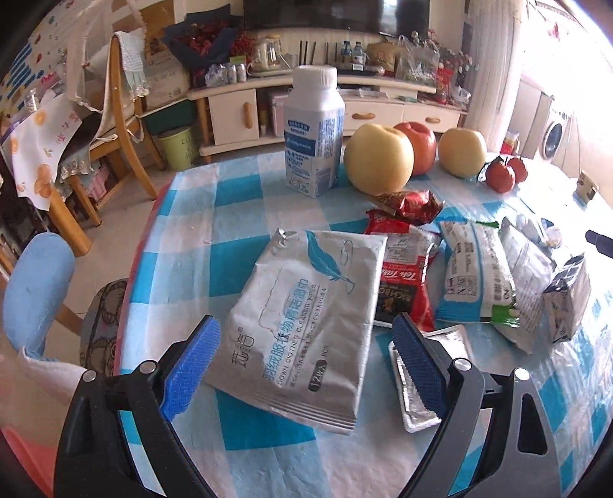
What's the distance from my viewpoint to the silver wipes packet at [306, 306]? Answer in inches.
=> 5.7
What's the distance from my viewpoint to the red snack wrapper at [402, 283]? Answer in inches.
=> 6.1
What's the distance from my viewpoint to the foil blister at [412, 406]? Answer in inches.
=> 4.4
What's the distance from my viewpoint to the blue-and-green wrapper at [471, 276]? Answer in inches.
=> 5.8
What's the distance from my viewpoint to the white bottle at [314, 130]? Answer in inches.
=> 7.5
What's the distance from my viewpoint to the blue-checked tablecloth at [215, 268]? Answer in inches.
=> 7.4
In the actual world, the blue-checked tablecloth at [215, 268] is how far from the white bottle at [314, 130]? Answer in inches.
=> 5.8
